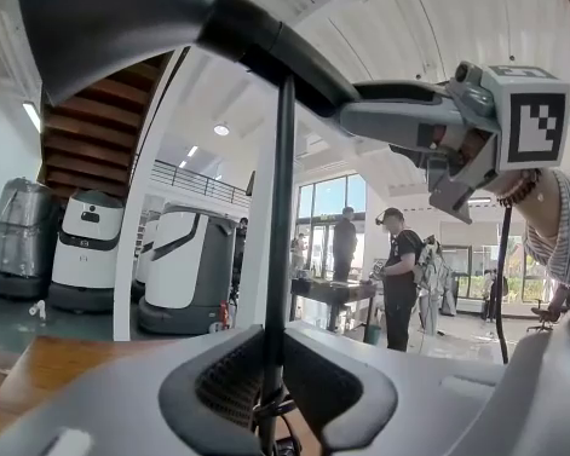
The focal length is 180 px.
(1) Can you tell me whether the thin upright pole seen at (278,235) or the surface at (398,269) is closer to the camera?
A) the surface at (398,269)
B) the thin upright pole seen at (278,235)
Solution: B) the thin upright pole seen at (278,235)
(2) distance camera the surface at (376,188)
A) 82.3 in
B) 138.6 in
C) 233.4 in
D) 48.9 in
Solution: B) 138.6 in
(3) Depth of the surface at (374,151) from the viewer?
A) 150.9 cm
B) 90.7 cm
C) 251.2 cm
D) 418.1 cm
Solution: C) 251.2 cm
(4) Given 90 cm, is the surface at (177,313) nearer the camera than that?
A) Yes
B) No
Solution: B) No
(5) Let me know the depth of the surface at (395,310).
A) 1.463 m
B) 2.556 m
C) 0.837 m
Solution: A) 1.463 m
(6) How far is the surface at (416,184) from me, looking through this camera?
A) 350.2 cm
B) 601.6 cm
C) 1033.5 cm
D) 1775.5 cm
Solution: A) 350.2 cm
